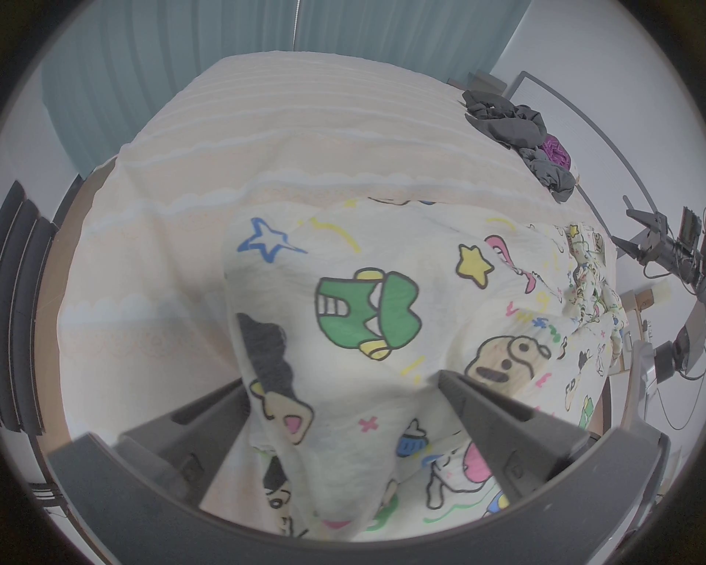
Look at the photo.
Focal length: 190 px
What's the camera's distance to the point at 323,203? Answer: 11.7 centimeters
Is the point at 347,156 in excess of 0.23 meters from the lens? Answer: no
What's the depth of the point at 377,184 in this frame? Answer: 13.6 centimeters
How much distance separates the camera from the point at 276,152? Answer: 13.2 centimeters
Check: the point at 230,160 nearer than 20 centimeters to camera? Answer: yes
